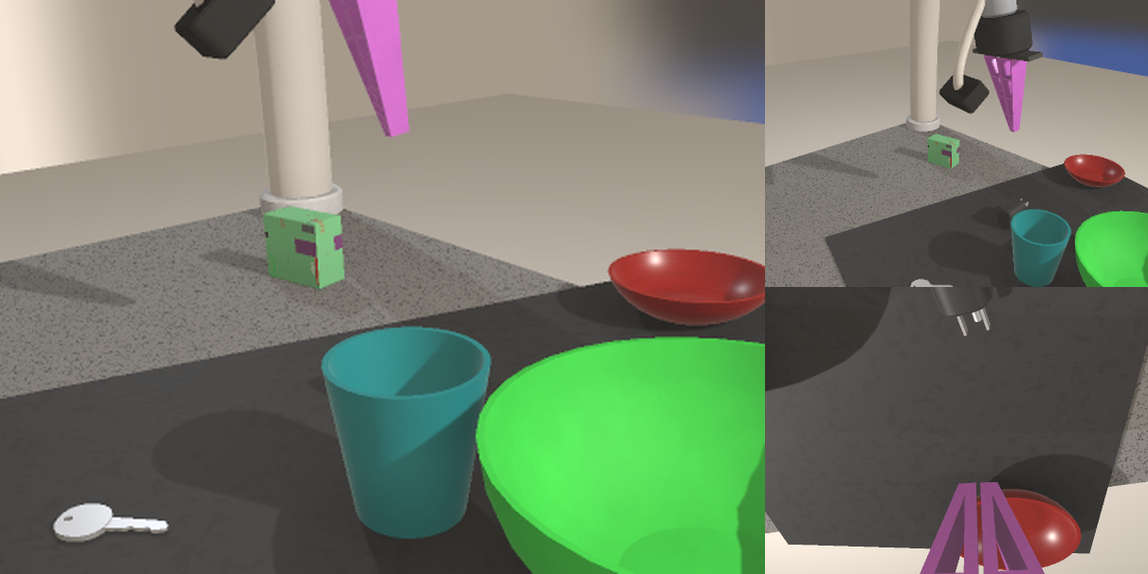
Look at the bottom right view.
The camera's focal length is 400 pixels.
Input: tcp to the bowl located at (1037, 527) along the approach axis, how far
Use cm.
Output: 19.2 cm.
Input: In this picture, the bowl located at (1037, 527) is left of the gripper or right?
Output: Right.
Input: wrist camera vertical offset from the gripper axis to the bowl located at (1037, 527)
Use cm.
Output: Down: 21.2 cm.
